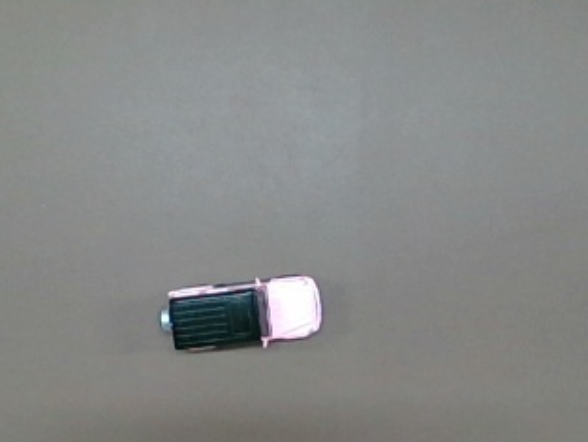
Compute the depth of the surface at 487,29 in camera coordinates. That's 63.3 cm.
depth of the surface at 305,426 Depth: 62.2 cm.
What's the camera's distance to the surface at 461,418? Around 62.4 cm.
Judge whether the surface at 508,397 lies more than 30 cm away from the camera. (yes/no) yes
